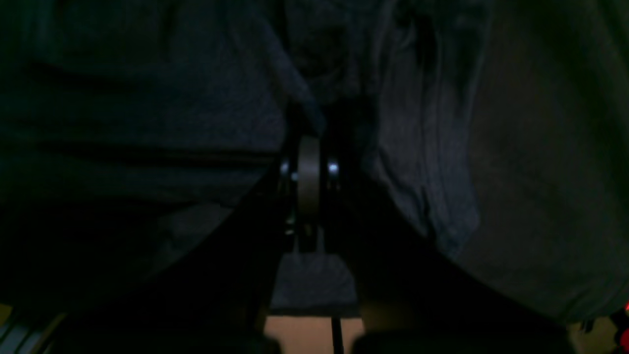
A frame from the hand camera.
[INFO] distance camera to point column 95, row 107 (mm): 136
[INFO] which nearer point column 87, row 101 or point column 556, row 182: point column 87, row 101
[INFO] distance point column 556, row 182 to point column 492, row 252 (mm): 56
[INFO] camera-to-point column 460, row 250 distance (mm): 174
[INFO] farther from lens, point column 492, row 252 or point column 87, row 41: point column 492, row 252
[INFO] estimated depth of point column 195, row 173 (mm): 150
